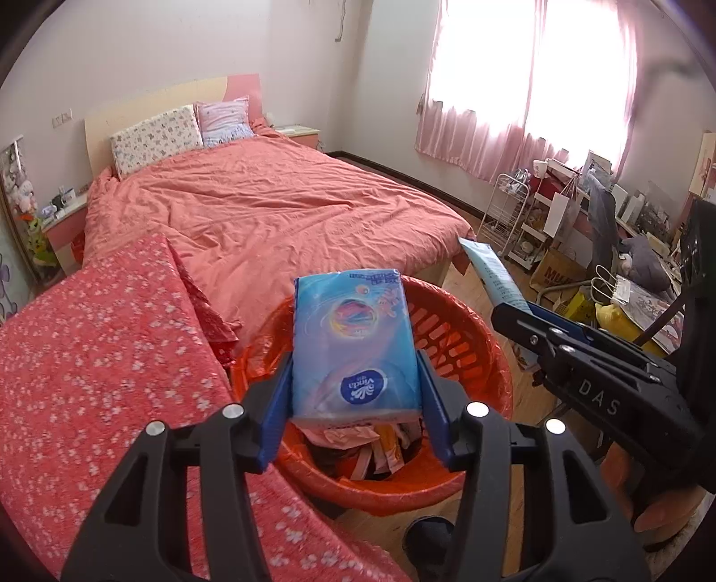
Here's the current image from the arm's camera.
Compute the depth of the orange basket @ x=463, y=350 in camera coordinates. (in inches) Roughly 13.0 inches.
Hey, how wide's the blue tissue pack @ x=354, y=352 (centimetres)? Maybe 5.0 centimetres.
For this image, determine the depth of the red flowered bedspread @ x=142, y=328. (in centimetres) Around 23.5 centimetres.
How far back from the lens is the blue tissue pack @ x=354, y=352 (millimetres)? About 109 millimetres.
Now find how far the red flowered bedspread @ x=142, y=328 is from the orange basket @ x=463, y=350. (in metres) About 0.386 metres, straight-line.
